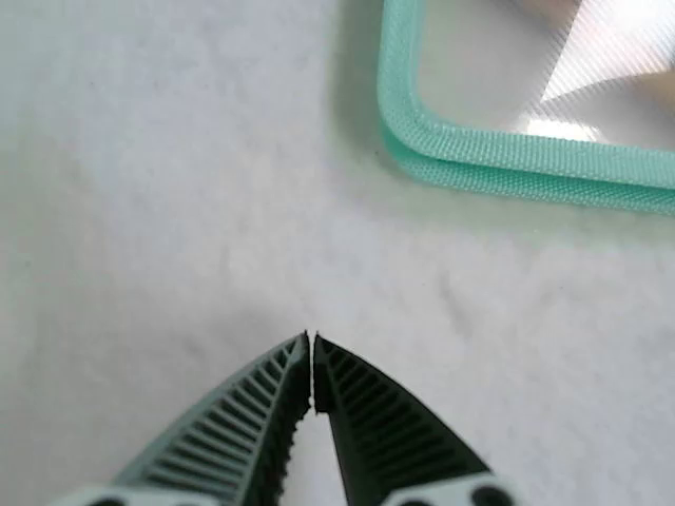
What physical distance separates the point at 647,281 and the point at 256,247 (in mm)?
141

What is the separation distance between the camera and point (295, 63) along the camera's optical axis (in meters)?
0.187

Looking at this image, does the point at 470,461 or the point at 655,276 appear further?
the point at 655,276

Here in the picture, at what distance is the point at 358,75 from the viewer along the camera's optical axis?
0.186 m

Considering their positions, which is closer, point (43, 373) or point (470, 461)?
point (470, 461)

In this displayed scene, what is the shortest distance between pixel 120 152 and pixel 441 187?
0.398 ft

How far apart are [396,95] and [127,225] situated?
10.9cm

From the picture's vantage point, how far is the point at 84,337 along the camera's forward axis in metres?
0.166

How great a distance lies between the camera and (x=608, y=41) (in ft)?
0.599

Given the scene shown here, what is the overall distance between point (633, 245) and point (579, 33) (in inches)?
3.29

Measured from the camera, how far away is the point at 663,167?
167 millimetres

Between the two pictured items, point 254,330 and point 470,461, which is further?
point 254,330

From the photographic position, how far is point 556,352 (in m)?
0.168

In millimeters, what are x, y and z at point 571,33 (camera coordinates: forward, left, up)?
(183, -89, 85)

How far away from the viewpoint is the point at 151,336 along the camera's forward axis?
167 millimetres

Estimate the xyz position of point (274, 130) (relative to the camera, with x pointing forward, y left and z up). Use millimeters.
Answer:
(181, 24, 47)

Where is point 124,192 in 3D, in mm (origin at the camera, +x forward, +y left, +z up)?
(177, 79, 23)

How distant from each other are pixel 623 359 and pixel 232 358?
0.137 meters

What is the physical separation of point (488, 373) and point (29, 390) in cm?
15.8

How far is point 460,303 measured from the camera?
0.557 ft

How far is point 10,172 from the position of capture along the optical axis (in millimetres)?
179
